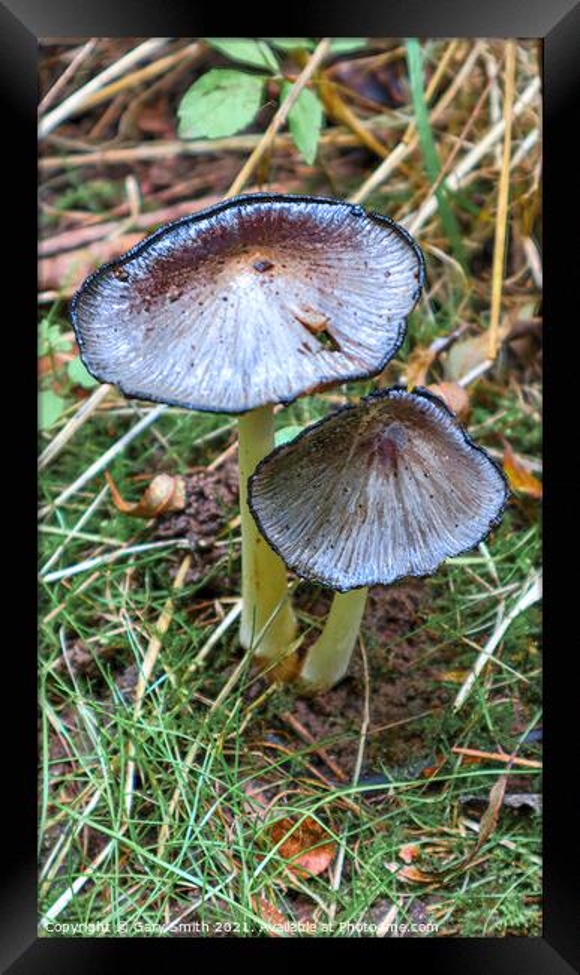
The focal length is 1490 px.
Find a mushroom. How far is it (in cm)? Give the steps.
Pixel: (252, 333)
Opposite edges: (243, 644), (284, 198)
Size in the image = sqrt((284 - 243)**2 + (644 - 198)**2) = 448 px
Real size ~ 7.9 cm
Distance = focal length * real size / size in the image = 1490 * 7.9 / 448 = 26.3 cm
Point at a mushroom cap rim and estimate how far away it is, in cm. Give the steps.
Pixel: (209, 215)
Opposite edges: (71, 320), (421, 251)
Size in the image = sqrt((421 - 71)**2 + (320 - 251)**2) = 357 px
Real size ~ 6.4 cm
Distance = focal length * real size / size in the image = 1490 * 6.4 / 357 = 26.7 cm
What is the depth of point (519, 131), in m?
0.364
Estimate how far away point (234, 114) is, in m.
0.316
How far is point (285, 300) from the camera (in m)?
0.256
